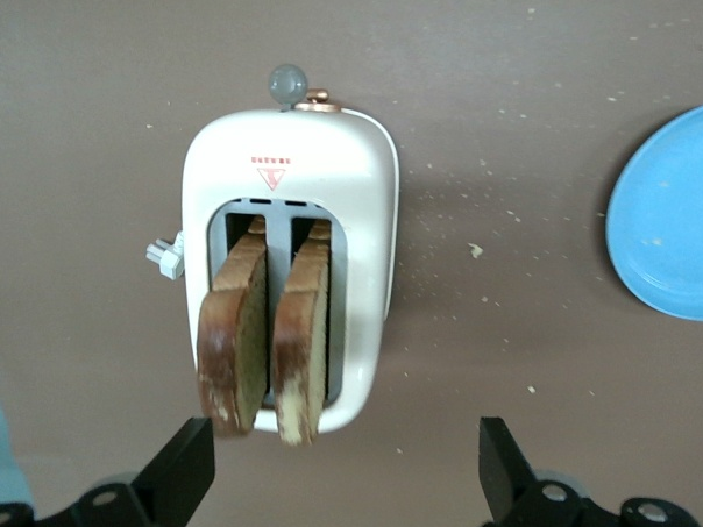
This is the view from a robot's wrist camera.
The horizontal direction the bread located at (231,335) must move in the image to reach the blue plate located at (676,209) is right.
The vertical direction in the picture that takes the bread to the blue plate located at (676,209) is up.
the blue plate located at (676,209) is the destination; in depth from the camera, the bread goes farther
